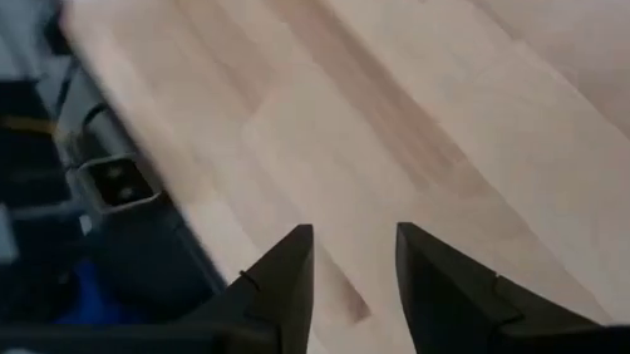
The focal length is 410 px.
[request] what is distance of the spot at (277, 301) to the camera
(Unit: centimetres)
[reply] 6.4 cm.
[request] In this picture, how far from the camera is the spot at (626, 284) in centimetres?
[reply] 15.5 cm.
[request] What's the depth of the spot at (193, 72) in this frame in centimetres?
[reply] 27.1 cm.
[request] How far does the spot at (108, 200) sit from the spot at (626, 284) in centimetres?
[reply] 29.1 cm.
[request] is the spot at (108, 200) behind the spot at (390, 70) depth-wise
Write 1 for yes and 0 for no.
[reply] 1
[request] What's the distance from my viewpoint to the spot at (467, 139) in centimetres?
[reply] 17.7 cm.
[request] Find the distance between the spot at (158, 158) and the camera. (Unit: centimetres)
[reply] 31.4 cm.
